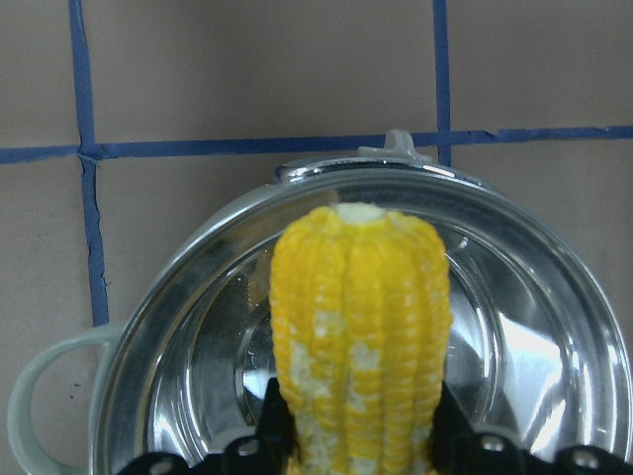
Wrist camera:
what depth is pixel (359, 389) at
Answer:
13.5 cm
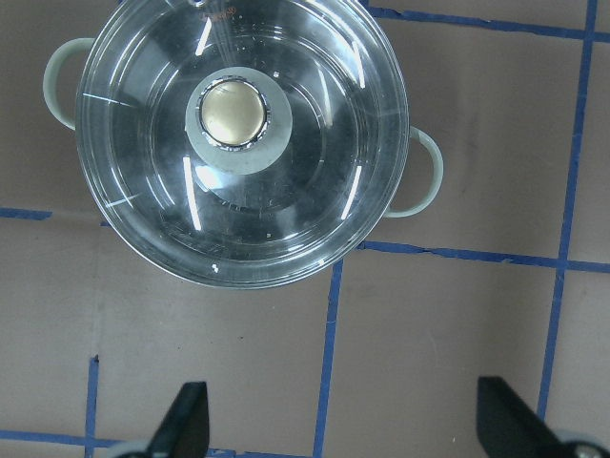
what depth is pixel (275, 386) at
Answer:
47.3 cm
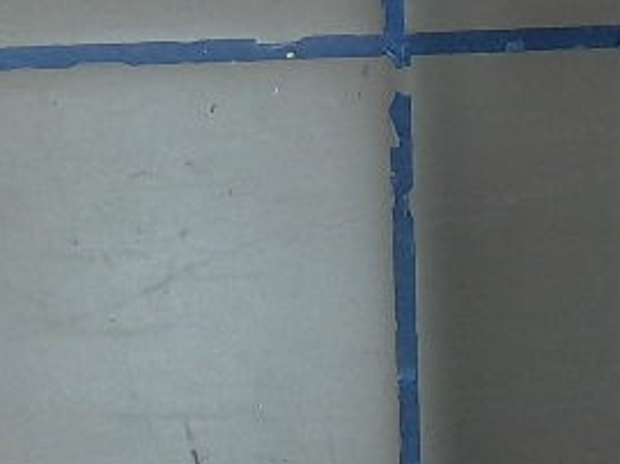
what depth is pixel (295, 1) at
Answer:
46.6 cm
